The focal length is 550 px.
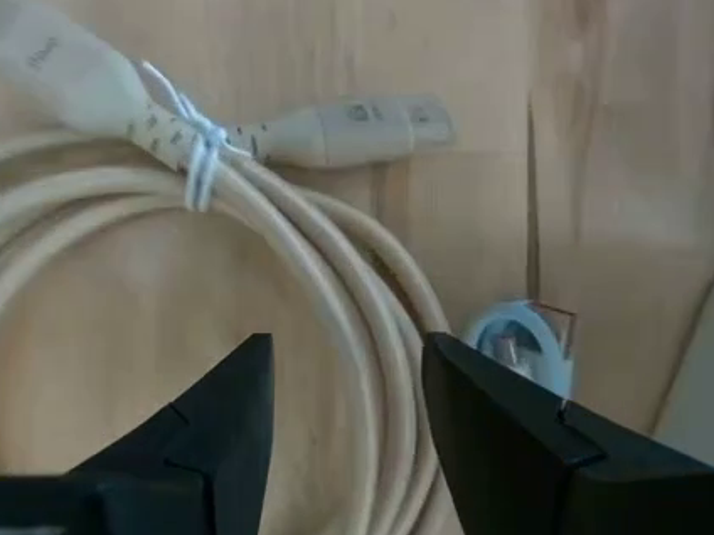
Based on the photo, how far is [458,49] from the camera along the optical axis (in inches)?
5.77

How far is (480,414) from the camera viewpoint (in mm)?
88

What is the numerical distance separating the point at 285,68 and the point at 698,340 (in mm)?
136

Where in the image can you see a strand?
[312, 258]

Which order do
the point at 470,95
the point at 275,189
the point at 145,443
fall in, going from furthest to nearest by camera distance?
the point at 470,95, the point at 275,189, the point at 145,443

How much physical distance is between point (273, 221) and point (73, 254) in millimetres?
55

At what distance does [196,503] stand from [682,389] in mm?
149

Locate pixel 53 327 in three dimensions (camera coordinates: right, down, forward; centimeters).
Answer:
(-7.7, 1.5, 13.2)

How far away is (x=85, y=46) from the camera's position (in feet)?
0.36

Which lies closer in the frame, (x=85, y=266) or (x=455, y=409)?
(x=455, y=409)

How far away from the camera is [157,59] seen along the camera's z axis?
0.13m

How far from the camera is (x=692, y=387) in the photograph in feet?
0.51

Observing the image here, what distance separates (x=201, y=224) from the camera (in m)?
0.14

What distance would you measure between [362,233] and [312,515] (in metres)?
0.08

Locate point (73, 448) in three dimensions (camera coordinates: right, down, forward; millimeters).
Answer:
(-73, 47, 135)

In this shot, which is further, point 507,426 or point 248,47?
point 248,47

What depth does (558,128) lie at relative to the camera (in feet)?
0.50

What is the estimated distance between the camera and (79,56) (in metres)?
0.11
